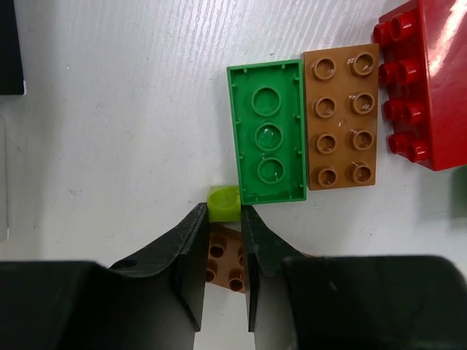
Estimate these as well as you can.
the tiny yellow-green brick at 224,204 grasp width:
1.6cm
depth of the tiny yellow-green brick at 224,204:
14.0cm
